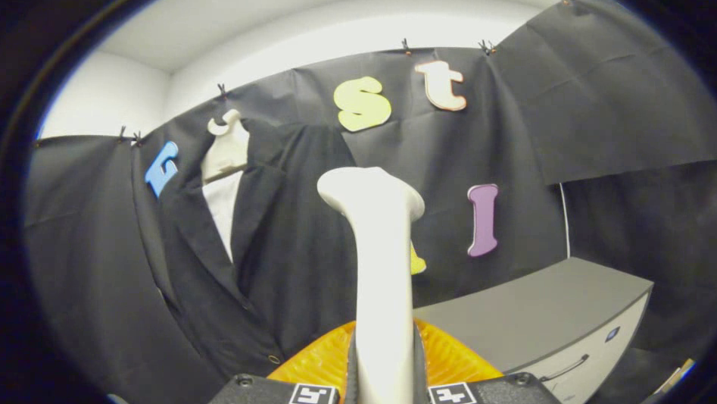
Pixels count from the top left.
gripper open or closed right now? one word closed
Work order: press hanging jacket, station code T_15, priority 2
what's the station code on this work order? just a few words station code T_15
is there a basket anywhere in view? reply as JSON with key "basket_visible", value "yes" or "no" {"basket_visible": "no"}
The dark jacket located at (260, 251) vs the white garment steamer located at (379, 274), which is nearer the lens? white garment steamer
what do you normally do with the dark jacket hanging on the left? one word wear
